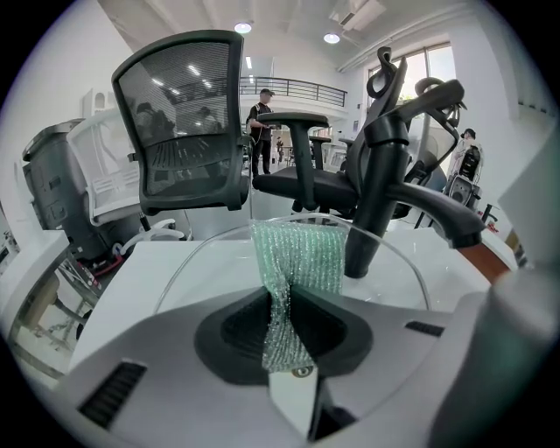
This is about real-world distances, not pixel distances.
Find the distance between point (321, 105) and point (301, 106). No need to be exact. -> 79 centimeters or so.
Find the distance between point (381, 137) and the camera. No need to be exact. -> It's 9 centimeters away.
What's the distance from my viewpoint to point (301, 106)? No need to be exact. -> 374 centimeters.
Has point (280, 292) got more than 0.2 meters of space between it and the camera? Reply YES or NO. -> NO
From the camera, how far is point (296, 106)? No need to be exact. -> Somewhere near 373 centimeters.
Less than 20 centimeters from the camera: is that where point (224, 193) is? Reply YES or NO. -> NO
